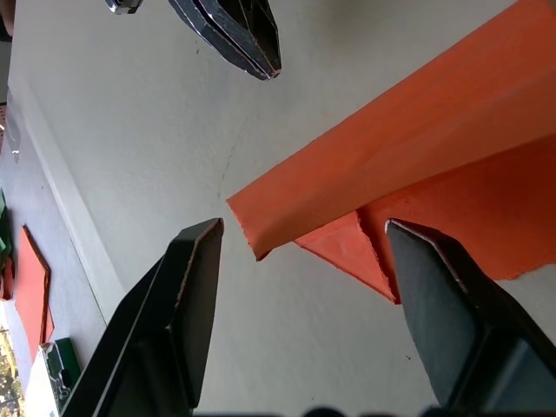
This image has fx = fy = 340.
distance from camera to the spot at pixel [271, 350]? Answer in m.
0.179 m
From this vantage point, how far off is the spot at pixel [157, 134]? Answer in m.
0.243 m
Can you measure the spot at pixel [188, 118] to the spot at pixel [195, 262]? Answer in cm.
16.4 cm
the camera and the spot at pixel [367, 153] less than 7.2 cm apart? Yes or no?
no
